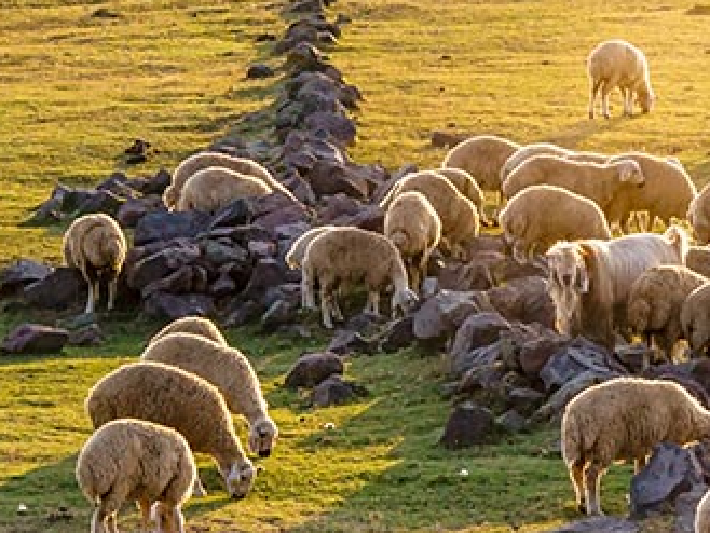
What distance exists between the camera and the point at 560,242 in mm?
23777

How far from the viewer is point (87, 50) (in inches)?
1538

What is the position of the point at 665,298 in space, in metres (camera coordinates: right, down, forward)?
(2.82, 0.29, 21.05)

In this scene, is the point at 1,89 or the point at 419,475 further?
the point at 1,89

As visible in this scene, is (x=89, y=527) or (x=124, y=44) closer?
(x=89, y=527)

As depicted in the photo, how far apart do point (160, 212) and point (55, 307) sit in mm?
2571

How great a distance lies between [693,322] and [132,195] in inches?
379

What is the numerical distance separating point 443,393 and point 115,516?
475 centimetres

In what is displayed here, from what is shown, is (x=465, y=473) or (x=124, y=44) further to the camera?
(x=124, y=44)

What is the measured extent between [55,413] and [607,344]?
16.7ft

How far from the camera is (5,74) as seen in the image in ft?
122

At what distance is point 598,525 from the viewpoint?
16.8 metres

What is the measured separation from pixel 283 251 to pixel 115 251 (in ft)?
6.53

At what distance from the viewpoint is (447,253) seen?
83.4 feet

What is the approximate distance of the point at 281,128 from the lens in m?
31.7

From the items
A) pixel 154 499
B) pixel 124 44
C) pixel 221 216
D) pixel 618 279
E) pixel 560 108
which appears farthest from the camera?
pixel 124 44

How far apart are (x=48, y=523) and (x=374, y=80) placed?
19.3 metres

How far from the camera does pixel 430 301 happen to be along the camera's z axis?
2240 cm

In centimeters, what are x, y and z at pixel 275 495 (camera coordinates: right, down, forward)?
(-63, 180, 1822)

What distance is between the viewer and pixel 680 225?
81.8 feet

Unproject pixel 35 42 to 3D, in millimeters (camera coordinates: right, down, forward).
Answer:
(-5554, -3902, 40020)

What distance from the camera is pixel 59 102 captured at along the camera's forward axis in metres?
34.9

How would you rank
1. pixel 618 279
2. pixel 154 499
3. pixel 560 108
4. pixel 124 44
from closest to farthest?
1. pixel 154 499
2. pixel 618 279
3. pixel 560 108
4. pixel 124 44
